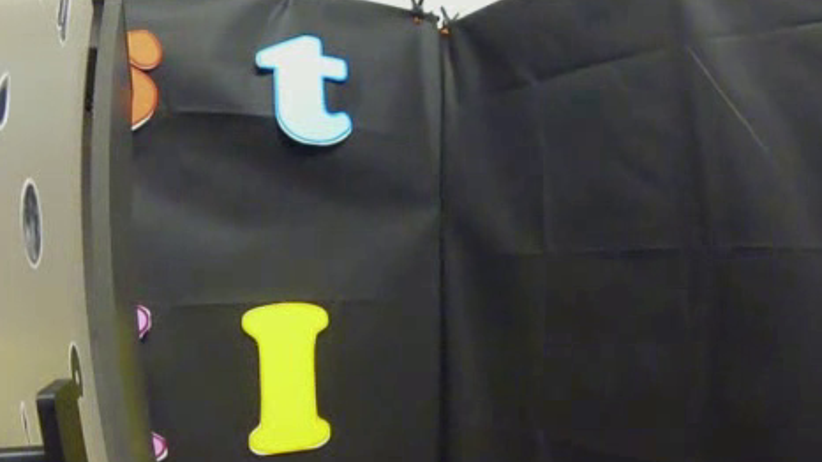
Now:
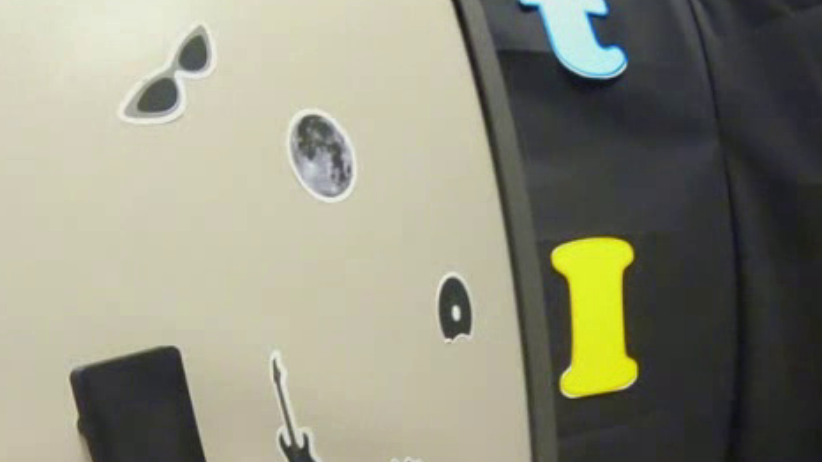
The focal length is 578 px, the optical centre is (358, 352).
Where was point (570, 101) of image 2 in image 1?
[286, 167]
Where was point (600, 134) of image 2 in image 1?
[312, 201]
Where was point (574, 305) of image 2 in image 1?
[263, 367]
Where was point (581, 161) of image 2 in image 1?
[286, 227]
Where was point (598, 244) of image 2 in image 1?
[291, 308]
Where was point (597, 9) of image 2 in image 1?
[335, 74]
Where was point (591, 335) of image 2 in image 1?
[281, 396]
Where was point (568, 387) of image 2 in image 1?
[258, 445]
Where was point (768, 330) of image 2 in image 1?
[468, 392]
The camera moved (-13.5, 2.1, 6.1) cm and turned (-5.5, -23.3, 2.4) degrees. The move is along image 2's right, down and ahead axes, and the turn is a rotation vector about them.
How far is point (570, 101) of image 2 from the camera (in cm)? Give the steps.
Same point in image 1: (286, 167)
Lens distortion: too large to triangulate
Depth by eye: about 95.1 cm
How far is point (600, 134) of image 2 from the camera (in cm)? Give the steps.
Same point in image 1: (312, 201)
Lens distortion: too large to triangulate
Depth by eye: about 96.5 cm
